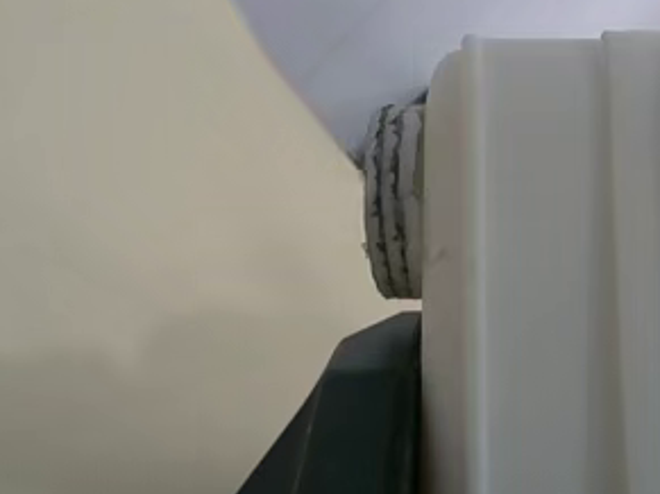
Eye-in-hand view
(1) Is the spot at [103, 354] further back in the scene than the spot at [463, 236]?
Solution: Yep
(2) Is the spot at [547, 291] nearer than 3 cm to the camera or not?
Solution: Nope
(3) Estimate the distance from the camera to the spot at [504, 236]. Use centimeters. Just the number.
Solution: 7.7
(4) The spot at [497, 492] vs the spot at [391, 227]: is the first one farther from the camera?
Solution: Nope
